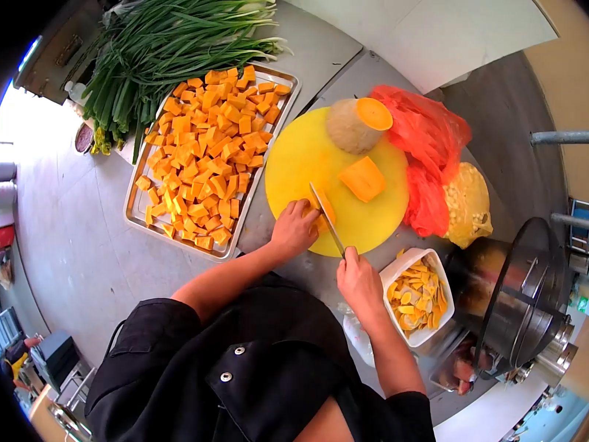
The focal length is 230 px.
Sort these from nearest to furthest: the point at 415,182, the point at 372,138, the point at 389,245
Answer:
the point at 372,138, the point at 415,182, the point at 389,245

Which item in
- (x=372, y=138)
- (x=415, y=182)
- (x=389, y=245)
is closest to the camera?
(x=372, y=138)

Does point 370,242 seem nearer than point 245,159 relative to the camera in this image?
No

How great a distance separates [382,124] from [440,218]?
294 mm

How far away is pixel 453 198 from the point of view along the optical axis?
60.9 cm

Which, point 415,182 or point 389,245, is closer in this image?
point 415,182

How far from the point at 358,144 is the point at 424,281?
0.423 m

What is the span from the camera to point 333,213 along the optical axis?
57.6 centimetres

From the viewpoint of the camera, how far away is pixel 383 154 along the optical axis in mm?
577

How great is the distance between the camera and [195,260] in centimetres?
133.5

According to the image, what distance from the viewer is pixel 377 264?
2.162 feet

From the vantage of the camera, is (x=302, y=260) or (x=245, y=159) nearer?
(x=245, y=159)

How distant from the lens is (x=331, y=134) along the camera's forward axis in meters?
0.551

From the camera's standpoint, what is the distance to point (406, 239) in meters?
0.664

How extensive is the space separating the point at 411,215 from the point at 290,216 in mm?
380

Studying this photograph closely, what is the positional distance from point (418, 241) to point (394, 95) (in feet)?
1.597

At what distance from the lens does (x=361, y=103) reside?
47.1cm

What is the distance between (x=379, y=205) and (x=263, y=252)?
337 mm

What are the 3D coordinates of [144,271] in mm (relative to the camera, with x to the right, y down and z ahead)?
(-1047, 318, 1284)

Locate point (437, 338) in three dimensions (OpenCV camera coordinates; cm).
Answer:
(66.1, 54.9, 80.2)

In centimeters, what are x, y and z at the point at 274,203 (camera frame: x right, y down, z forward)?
(-5.0, -4.4, 56.9)

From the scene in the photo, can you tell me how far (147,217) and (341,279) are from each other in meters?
0.555

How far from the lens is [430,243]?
691 millimetres
